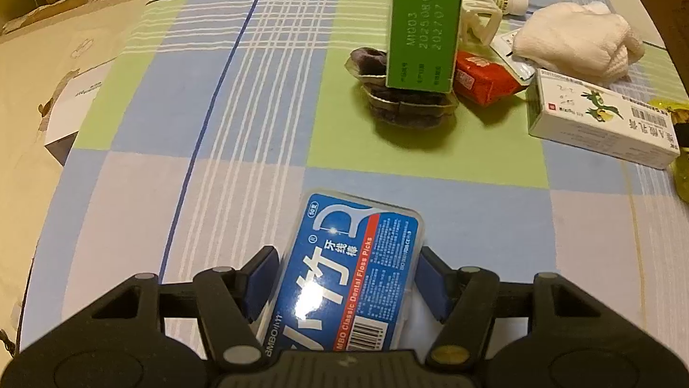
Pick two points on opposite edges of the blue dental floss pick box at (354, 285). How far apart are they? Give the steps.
Physical size ≈ 5.0 cm
Endpoints: (282, 265), (404, 299)
Apparent size = √((404 − 282)² + (299 − 265)²) = 127 px
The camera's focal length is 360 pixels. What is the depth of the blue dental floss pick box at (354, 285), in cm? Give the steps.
Distance from the camera = focal length × physical size ÷ apparent size = 360 × 5.0 ÷ 127 = 14.2 cm
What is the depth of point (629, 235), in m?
0.176
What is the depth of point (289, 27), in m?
0.264
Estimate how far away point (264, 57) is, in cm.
24.9
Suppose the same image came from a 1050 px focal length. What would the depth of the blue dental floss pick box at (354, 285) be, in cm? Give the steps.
Distance from the camera = focal length × physical size ÷ apparent size = 1050 × 5.0 ÷ 127 = 41.3 cm
